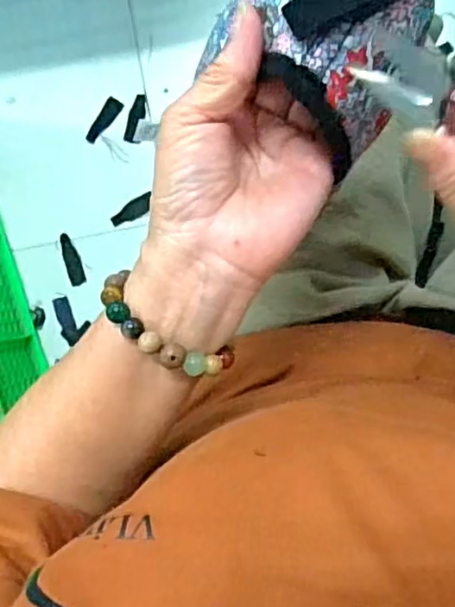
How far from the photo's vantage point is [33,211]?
3.211 ft

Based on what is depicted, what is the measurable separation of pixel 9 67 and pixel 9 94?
100mm

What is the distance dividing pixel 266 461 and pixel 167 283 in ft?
0.275

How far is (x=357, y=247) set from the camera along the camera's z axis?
0.451 m

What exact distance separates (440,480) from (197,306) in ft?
0.385

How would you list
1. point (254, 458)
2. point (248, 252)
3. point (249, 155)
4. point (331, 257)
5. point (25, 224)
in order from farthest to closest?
point (25, 224), point (331, 257), point (249, 155), point (248, 252), point (254, 458)

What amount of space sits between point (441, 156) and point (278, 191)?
0.068 metres

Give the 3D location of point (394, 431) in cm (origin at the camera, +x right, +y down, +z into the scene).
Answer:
(6.8, 5.2, 25.2)

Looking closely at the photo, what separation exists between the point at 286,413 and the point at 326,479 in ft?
0.137

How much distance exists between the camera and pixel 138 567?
201 mm

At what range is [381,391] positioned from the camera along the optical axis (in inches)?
11.41

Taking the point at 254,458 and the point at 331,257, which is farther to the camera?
the point at 331,257

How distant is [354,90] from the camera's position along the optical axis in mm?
252

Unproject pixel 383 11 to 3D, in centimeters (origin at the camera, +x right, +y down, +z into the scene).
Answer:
(6.1, -11.5, 24.2)

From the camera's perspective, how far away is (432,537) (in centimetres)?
21.3

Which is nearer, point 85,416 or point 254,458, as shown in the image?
point 254,458

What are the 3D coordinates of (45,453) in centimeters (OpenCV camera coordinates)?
(-8.5, 7.0, 30.1)

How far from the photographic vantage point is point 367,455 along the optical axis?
0.774 feet

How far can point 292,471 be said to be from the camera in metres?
0.228

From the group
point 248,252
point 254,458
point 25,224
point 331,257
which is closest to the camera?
point 254,458

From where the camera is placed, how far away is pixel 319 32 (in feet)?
0.776

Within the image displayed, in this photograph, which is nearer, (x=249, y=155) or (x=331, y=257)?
(x=249, y=155)

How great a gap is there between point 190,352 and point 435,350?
187 millimetres
